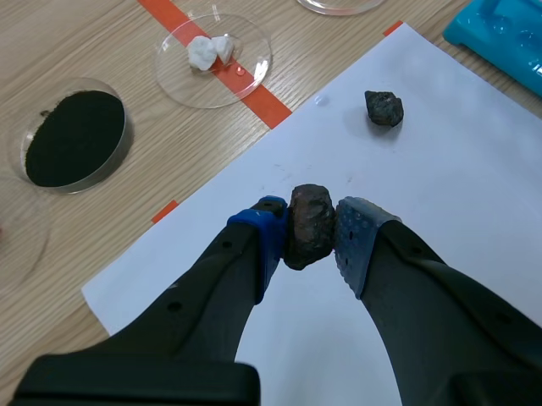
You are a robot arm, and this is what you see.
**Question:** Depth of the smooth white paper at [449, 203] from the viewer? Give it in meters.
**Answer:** 0.21 m

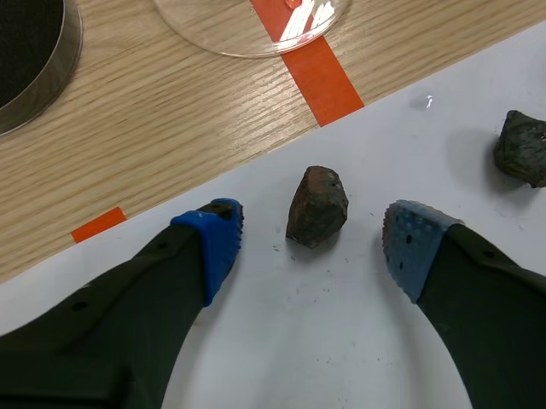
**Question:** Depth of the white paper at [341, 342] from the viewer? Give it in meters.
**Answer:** 0.12 m

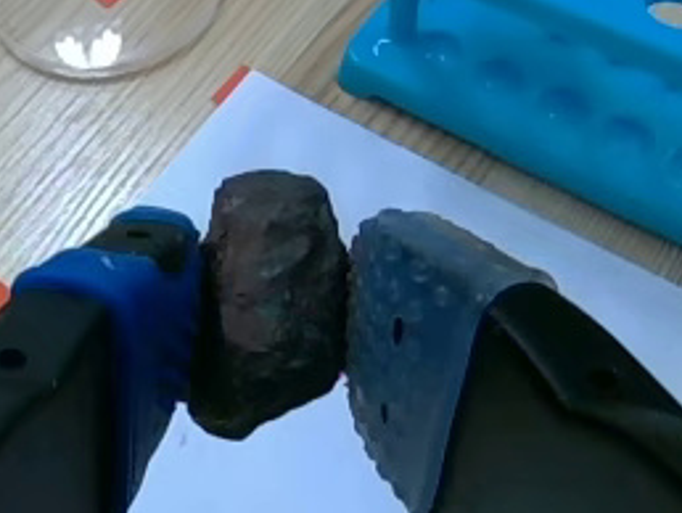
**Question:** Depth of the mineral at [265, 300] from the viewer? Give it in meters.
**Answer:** 0.12 m

